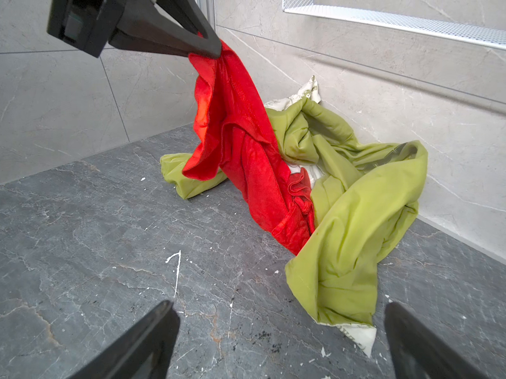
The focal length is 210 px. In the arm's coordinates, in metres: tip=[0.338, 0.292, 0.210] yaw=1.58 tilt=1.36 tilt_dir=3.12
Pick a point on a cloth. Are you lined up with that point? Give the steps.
Cloth: at (243, 147)
Going straight down, the gripper lands: below the picture
Error right in the picture ≈ -0.037 m
Error up in the picture ≈ 0.175 m
Picture right, in the arm's axes = (cos(yaw), sin(yaw)) = (cos(1.58), sin(1.58)) = (-0.009, 1.000)
Picture up, in the arm's axes = (-sin(yaw), cos(yaw)) = (-1.000, -0.009)
Move = error right × picture right + error up × picture up = -0.037 × (-0.009, 1.000) + 0.175 × (-1.000, -0.009) = (-0.175, -0.039) m
New position = tip + move = (0.338, 0.292) + (-0.175, -0.039) = (0.163, 0.253) m
Length of the move = √((-0.175)² + (-0.039)²) = 0.179 m
Lined up (within 0.02 m)? 0.179 ≥ 0.02, so no
